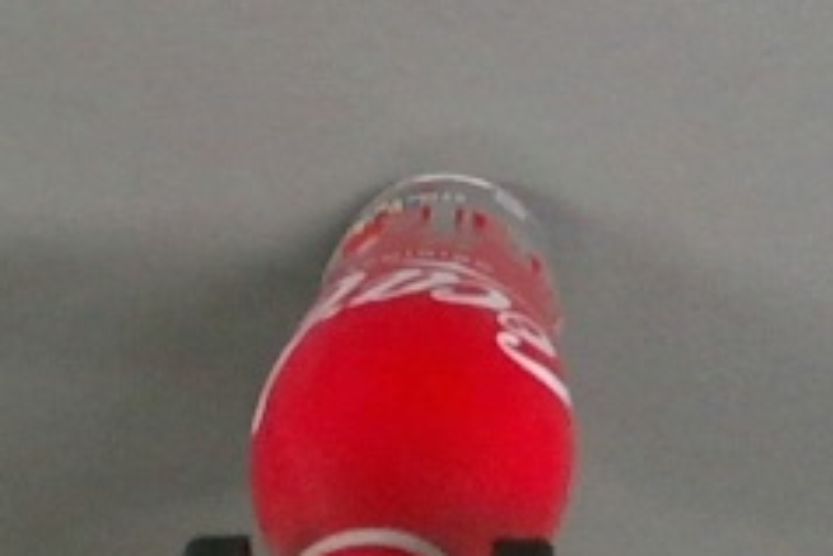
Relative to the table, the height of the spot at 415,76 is 0.0cm.
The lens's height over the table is 32.2cm.
